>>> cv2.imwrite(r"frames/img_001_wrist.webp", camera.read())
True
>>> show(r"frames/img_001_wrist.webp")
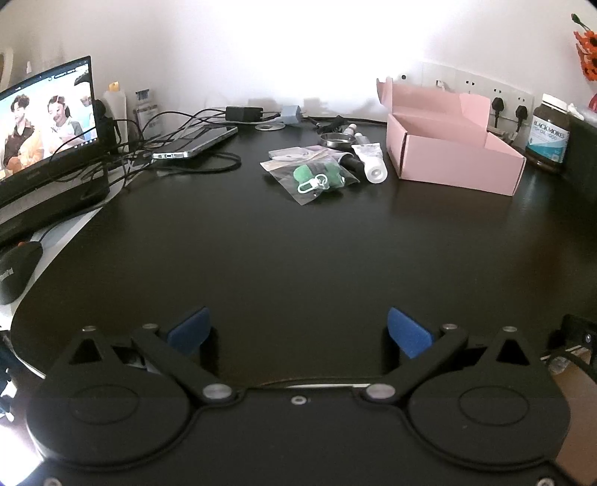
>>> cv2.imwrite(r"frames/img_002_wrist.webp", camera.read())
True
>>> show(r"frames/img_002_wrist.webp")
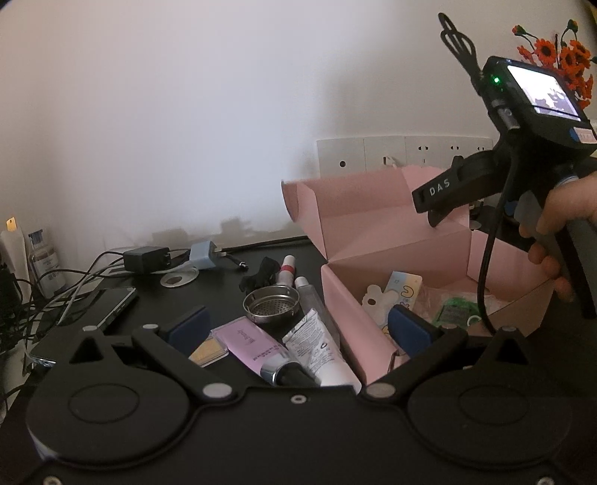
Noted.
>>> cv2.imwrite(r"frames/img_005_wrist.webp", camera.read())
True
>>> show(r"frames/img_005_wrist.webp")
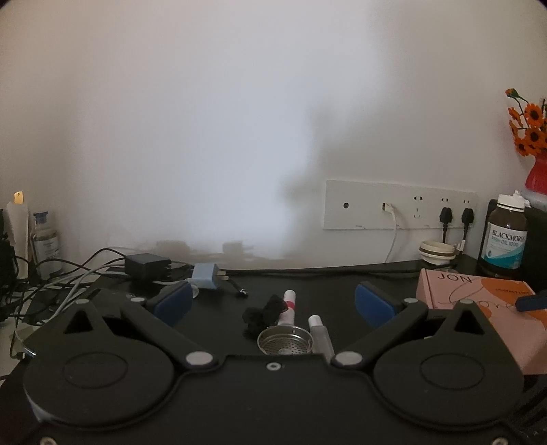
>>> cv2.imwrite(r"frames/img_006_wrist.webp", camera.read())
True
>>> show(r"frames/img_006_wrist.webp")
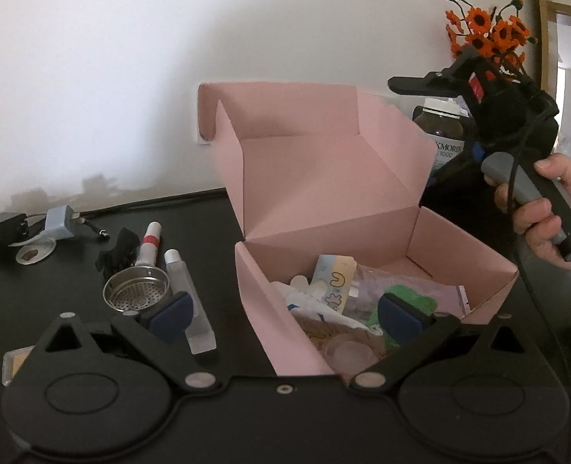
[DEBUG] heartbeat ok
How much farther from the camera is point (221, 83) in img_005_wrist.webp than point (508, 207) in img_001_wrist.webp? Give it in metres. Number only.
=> 0.124
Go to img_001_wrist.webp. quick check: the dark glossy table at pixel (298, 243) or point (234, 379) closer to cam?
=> point (234, 379)
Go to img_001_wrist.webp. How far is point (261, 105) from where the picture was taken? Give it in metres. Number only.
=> 0.579
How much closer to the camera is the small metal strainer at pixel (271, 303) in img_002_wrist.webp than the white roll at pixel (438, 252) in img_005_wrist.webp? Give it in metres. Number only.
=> 0.160
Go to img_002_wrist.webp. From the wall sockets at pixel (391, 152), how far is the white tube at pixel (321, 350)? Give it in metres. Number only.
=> 0.405
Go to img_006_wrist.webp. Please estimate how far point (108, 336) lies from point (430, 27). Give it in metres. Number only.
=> 0.797
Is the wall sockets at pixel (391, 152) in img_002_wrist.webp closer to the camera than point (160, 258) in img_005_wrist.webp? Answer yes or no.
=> no
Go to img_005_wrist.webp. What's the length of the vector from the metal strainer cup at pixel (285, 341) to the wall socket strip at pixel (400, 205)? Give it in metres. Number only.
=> 0.365
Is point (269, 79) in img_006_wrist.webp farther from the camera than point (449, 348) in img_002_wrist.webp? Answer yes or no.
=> yes
